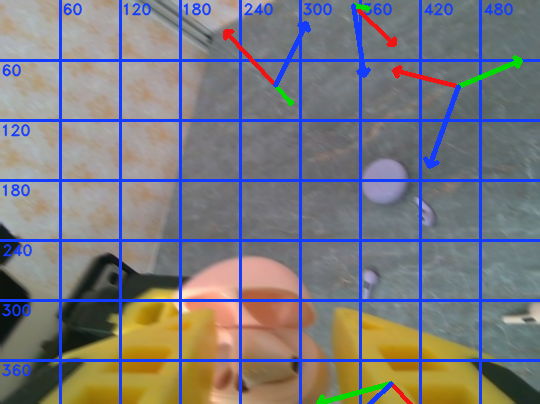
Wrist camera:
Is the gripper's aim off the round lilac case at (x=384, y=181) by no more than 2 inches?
No.
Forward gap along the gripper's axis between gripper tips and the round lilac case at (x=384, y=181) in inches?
9.9 inches.
